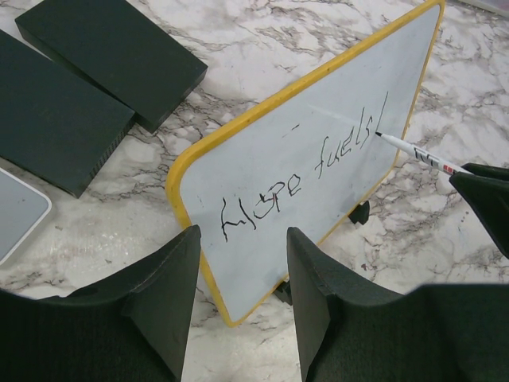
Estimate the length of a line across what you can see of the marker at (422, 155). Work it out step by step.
Real size ≈ 8.0 cm
Opposite edges: (376, 134), (456, 171)
Apparent size = √((456 − 376)² + (171 − 134)²) = 88 px
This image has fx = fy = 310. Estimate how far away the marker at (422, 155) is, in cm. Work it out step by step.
Depth = focal length × real size / apparent size = 310 × 8.0 / 88 = 28.2 cm
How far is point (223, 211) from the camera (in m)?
0.187
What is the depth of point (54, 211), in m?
0.283
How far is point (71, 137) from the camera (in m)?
0.283
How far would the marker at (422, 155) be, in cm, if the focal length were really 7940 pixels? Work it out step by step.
Depth = focal length × real size / apparent size = 7940 × 8.0 / 88 = 721.8 cm
